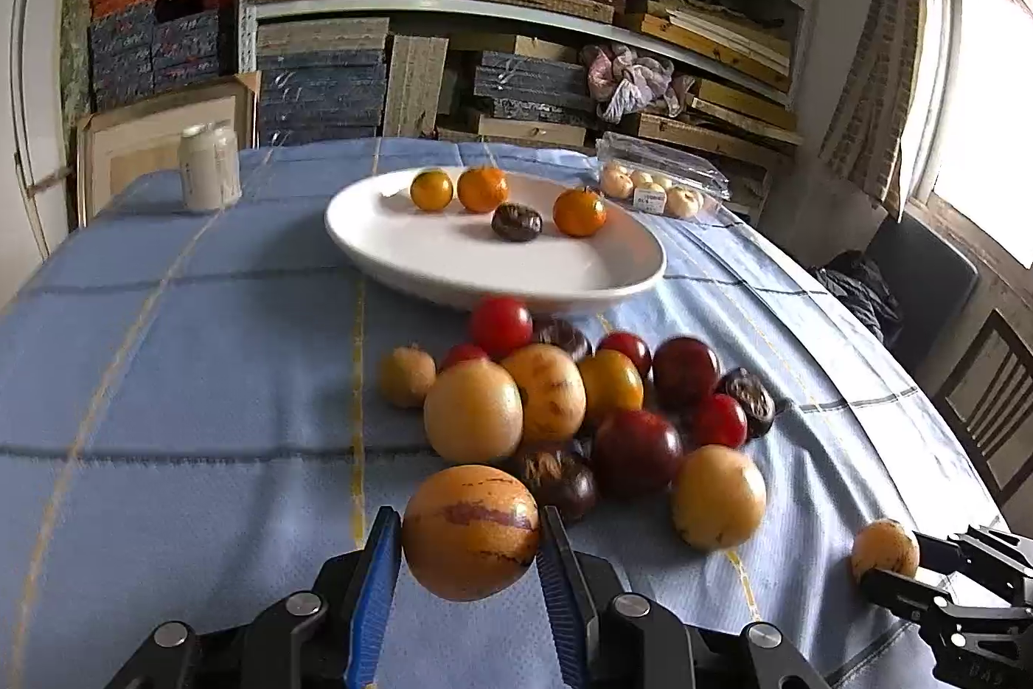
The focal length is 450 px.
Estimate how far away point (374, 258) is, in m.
0.24
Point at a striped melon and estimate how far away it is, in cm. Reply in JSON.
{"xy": [471, 542], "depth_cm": 10.2}
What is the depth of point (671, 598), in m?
0.16
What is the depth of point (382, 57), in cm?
102.7
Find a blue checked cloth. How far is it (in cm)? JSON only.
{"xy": [172, 419], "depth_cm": 19.3}
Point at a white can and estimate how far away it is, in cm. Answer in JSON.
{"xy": [209, 168], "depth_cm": 34.4}
